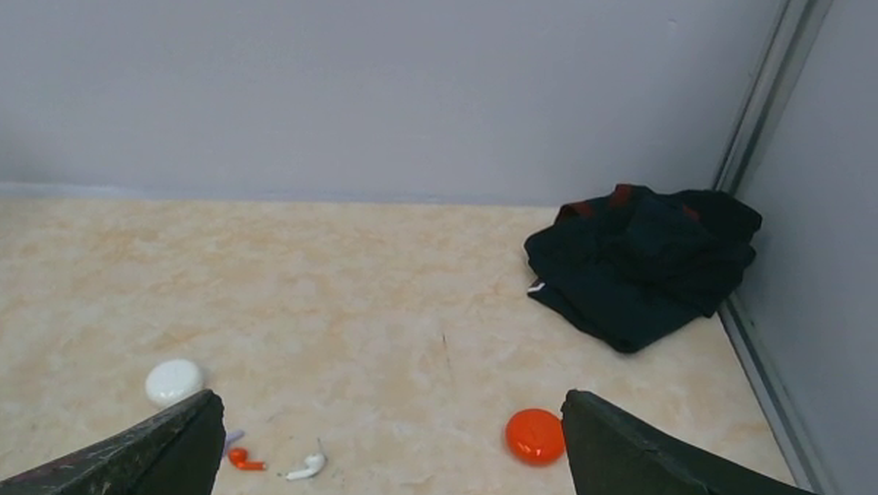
Question: Tool tip moves 30 centimetres along its heading. Still short of the orange disc at (x=535, y=438) afterwards?
Answer: no

Question: Need the left-right offset of the orange disc at (x=535, y=438) wrt the fingertips. Tell me briefly.
Answer: Looks like 10.2 centimetres right.

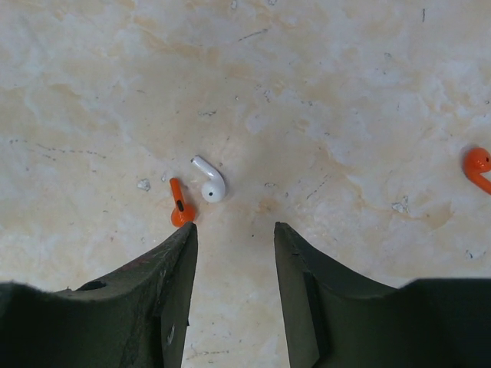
Question: Tool tip moves 1.9 centimetres along its heading. Still short of the white earbud at (x=213, y=191) afterwards?
Answer: yes

Question: Need the left-right offset of the white earbud at (x=213, y=191) wrt the fingertips. Tell me briefly.
Answer: Looks like 1.7 centimetres left.

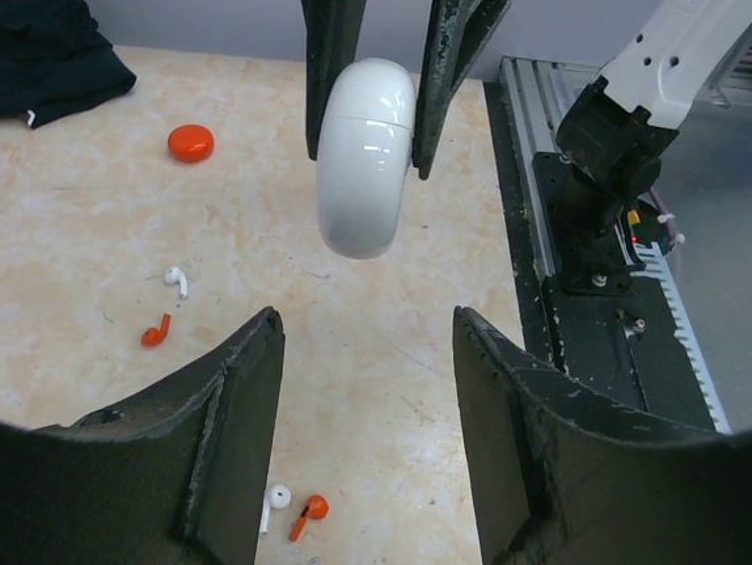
Question: Tool tip moves 10 centimetres along its heading. Still short of the white earbud at (x=173, y=274) afterwards?
Answer: yes

Question: Need the left-right offset of the white earbud at (x=173, y=274) wrt the fingertips. Tell me briefly.
Answer: Looks like 17.4 centimetres left.

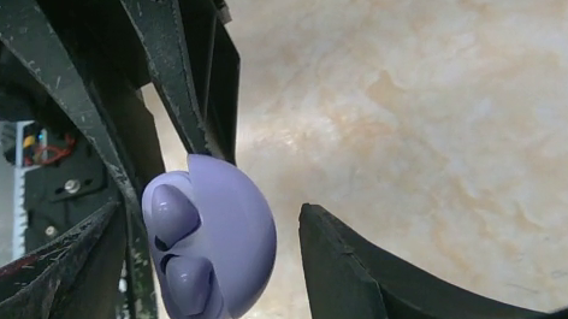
Question: Need the left-right offset of the purple earbud wrt the fingertips. Tell me briefly.
Answer: Looks like 0.1 centimetres left.

